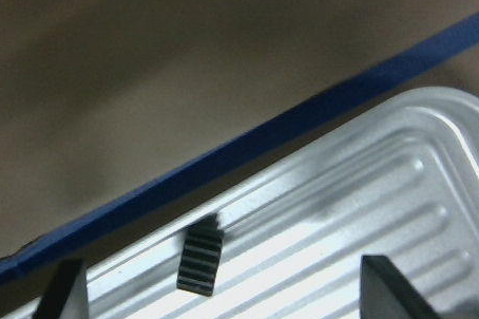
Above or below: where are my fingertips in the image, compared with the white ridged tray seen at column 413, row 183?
Below
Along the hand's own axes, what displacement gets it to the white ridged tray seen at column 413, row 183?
Right by 68 millimeters, up by 26 millimeters, forward by 14 millimeters
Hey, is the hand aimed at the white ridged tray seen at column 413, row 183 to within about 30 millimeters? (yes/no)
No
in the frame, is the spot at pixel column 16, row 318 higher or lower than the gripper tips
Lower
